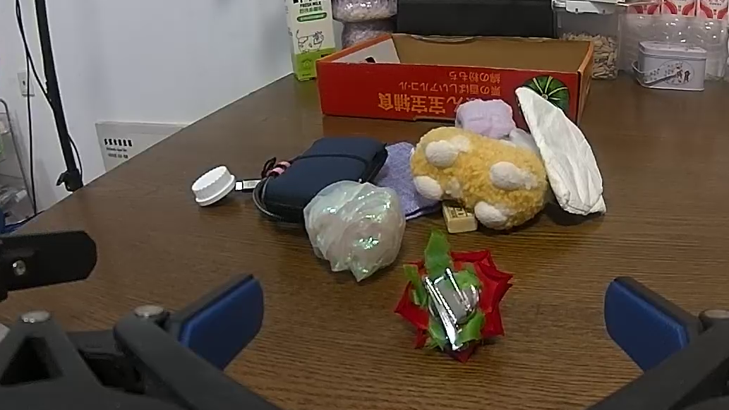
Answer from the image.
1. Would moving the shiny plastic ball a bit to the right, as the camera sees it, bring it sideways closer to the yellow plush toy?
yes
2. Imagine looking back at the camera from the far side of the scene. Would the white cap at column 214, row 187 be on your left or right compared to the yellow plush toy?
right
3. If the picture were mirrored horizontally, on which side of the shiny plastic ball would the white cap at column 214, row 187 show up, right or left?
right
4. Assuming x increases rightward, does the white folded cloth at column 562, row 156 have a smaller x-coordinate than the image's centre pixel?
no
